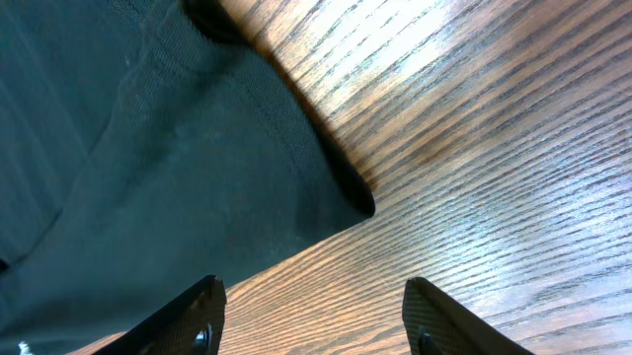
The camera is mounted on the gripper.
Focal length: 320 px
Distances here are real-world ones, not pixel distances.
As the crow flies, the spot at pixel [286, 232] to the spot at pixel [464, 242] is 78mm.
Of the two, the spot at pixel [362, 299] and the spot at pixel [464, 242], the one nearest the camera is the spot at pixel [464, 242].
As the crow flies, the spot at pixel [216, 147] to the spot at pixel [106, 205] is 107mm.
The distance from the camera to the spot at pixel [517, 214] is 112mm.
Along the camera's viewing axis, the spot at pixel [286, 232] is 154mm out.
In terms of distance to the camera, between the spot at pixel [388, 327] and the spot at pixel [106, 205] the larger belongs to the spot at pixel [106, 205].
The spot at pixel [216, 147] has a depth from the camera of 146mm.
